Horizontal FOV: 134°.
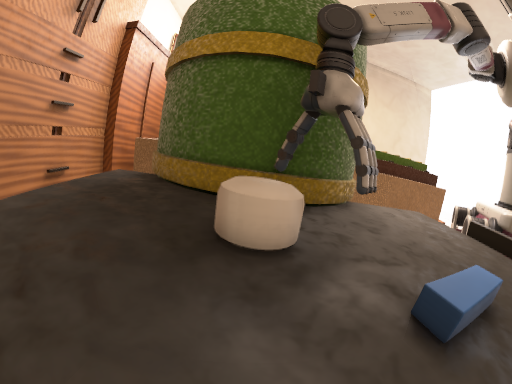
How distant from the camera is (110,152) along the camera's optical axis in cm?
128.8

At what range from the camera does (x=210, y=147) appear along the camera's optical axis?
0.419 meters

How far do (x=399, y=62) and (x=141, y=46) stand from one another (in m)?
4.736

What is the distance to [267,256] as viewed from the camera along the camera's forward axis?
0.705 feet

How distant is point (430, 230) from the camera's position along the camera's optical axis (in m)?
0.384

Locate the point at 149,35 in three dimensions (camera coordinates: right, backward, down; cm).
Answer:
(-85.3, -128.7, -125.4)

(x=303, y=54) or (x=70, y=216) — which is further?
(x=303, y=54)

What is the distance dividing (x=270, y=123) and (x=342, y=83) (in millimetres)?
170

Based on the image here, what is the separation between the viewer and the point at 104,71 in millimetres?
1057

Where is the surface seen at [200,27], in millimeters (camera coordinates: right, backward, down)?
(-130, -397, -384)

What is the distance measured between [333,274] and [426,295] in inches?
3.64

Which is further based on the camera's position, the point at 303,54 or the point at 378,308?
the point at 303,54

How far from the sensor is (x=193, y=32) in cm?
41.0

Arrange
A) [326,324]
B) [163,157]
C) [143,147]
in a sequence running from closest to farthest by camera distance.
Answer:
[326,324], [163,157], [143,147]

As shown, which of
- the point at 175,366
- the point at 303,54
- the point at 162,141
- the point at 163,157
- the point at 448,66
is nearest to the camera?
the point at 175,366

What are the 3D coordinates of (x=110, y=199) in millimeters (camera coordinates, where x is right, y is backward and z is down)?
(-234, -297, 12)

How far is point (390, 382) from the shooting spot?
0.070 m

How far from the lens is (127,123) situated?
1.405 metres

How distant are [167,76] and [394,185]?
5.155 ft

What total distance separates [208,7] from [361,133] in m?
0.463

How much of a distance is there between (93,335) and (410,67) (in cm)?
550.5

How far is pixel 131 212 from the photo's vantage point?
26.5 cm
